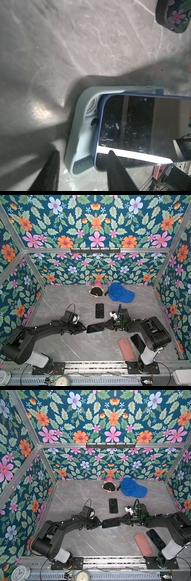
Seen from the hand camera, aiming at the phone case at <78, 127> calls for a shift up.
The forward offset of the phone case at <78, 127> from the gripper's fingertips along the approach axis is 1.0 centimetres.
